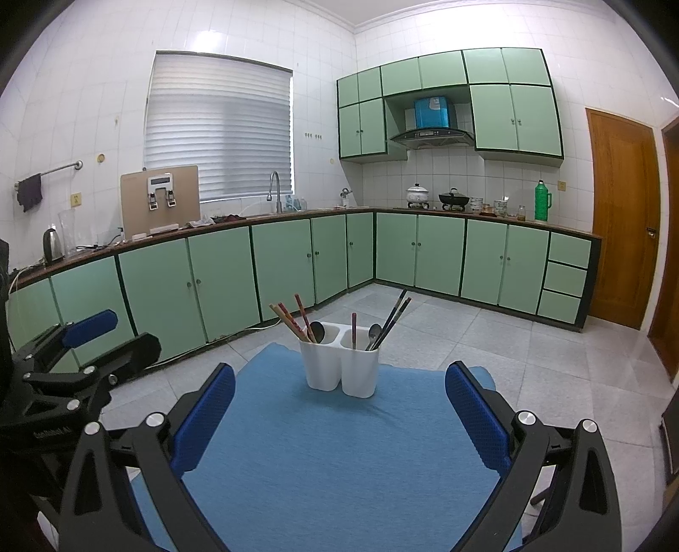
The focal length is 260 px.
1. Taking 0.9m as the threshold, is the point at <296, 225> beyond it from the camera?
yes
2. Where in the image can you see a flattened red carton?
The camera can't see the flattened red carton from here.
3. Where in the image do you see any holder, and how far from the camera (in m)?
<343, 368>, 0.47m
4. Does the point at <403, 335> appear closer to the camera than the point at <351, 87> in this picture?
yes
